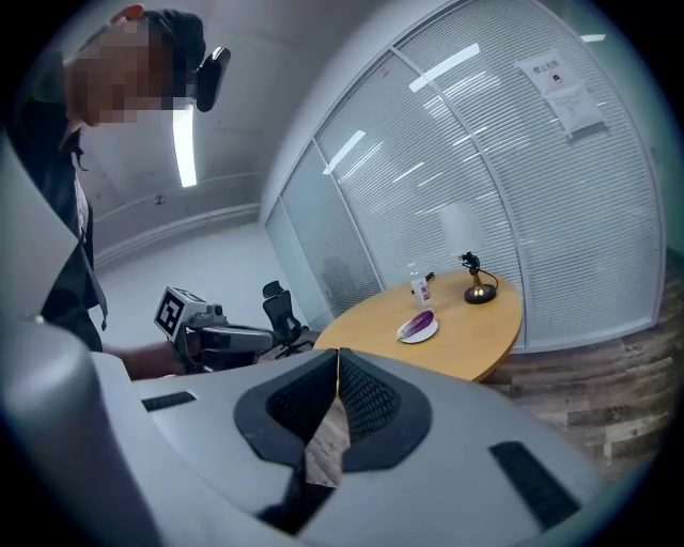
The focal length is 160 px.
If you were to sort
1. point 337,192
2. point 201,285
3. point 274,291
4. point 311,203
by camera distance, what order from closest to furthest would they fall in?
point 337,192
point 311,203
point 274,291
point 201,285

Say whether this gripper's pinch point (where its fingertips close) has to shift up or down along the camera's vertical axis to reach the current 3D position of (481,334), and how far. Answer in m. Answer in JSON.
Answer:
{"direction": "down", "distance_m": 0.128}

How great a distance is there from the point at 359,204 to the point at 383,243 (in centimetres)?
39.1

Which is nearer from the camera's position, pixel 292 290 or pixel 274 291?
pixel 274 291

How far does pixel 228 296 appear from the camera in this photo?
8.437 ft

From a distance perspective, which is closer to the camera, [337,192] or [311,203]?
[337,192]

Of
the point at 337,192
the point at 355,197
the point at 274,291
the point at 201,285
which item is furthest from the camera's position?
the point at 201,285

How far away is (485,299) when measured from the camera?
1.580 feet

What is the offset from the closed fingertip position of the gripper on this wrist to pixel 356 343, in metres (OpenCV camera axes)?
(0.068, 0.258, 0.566)

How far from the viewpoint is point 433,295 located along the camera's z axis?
776 millimetres

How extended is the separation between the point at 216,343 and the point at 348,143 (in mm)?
1550

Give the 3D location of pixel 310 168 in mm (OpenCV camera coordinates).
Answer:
(-346, -1130, 1567)

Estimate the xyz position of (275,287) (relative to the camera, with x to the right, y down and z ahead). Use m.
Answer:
(-0.915, 0.214, 2.111)

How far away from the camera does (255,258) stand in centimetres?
289.6

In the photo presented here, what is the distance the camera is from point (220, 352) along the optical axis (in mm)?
183

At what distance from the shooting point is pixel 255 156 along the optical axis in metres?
2.282

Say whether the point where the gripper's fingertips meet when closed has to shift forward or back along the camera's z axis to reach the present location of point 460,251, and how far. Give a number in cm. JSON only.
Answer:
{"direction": "forward", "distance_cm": 38.0}

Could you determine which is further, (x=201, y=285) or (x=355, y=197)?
(x=201, y=285)

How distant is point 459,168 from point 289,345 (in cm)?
274.0

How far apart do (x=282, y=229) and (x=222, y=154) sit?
1.750 meters

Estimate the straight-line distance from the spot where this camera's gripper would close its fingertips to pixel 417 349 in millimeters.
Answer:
471

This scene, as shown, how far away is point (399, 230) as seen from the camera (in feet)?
3.835

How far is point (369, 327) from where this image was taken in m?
0.766

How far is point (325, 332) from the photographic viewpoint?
93.4cm

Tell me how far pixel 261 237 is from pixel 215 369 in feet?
10.685

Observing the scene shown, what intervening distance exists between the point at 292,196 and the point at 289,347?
7.322 ft

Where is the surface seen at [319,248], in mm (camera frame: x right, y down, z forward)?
(-287, -293, 1963)
